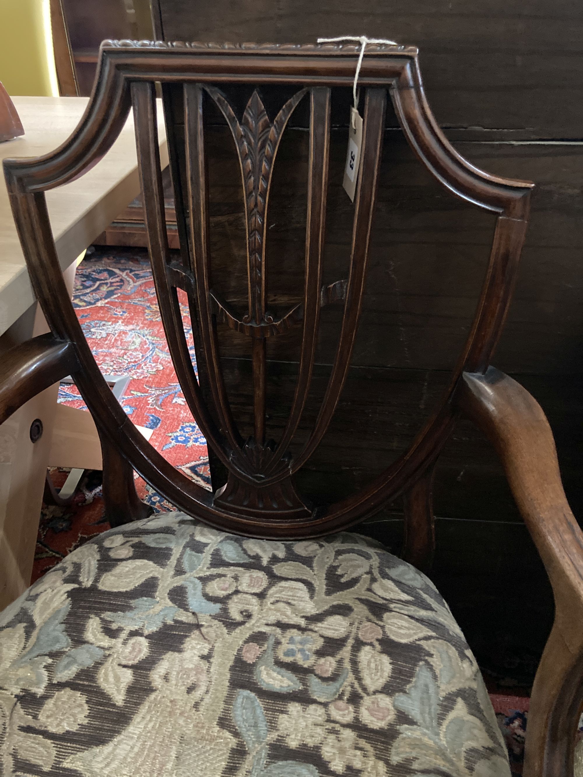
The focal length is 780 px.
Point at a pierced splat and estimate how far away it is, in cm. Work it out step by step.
Location: (256, 165)
Edges: (262, 513), (296, 93)
Apparent size = sqrt((296 - 262)^2 + (513 - 93)^2) = 421 px
Real size ≈ 43.8 cm
Depth = focal length * real size / apparent size = 780 * 43.8 / 421 = 81.1 cm
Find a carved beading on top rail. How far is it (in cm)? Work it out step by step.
Location: (267, 48)
Edges: (101, 43), (416, 50)
Apparent size = sqrt((416 - 101)^2 + (50 - 43)^2) = 315 px
Real size ≈ 28.2 cm
Depth = focal length * real size / apparent size = 780 * 28.2 / 315 = 69.8 cm
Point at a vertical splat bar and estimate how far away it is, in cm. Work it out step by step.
Location: (358, 262)
Edges: (295, 471), (382, 89)
Apparent size = sqrt((382 - 295)^2 + (471 - 89)^2) = 392 px
Real size ≈ 38.7 cm
Depth = focal length * real size / apparent size = 780 * 38.7 / 392 = 77.0 cm
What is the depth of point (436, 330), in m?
0.98
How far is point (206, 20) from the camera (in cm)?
80.7
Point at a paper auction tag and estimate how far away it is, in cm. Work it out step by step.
Location: (353, 153)
Edges: (351, 200), (355, 108)
Apparent size = sqrt((355 - 351)^2 + (200 - 108)^2) = 92 px
Real size ≈ 9.0 cm
Depth = focal length * real size / apparent size = 780 * 9.0 / 92 = 76.3 cm
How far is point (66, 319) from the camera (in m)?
0.85
